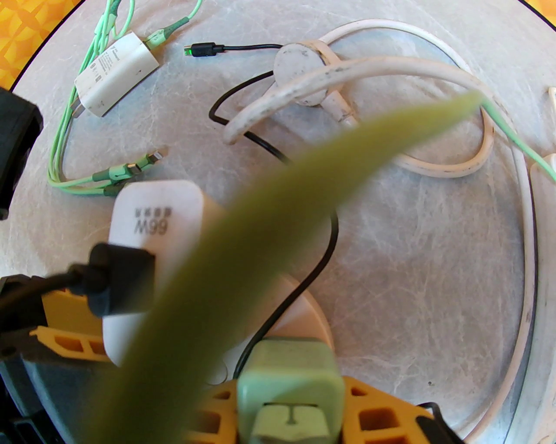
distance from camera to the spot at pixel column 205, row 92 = 6.4 inches.
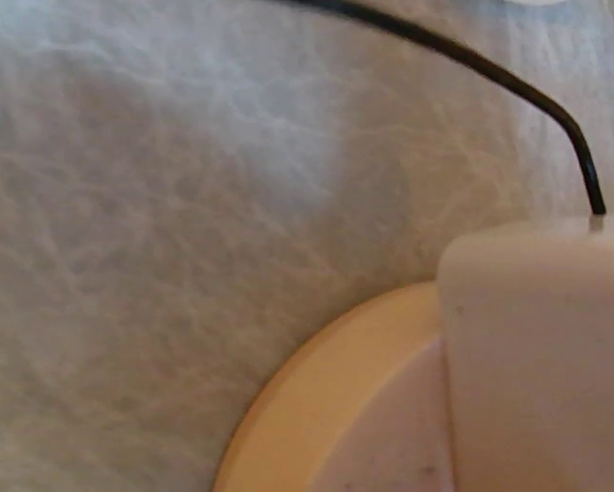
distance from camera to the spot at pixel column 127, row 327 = 3.7 inches.
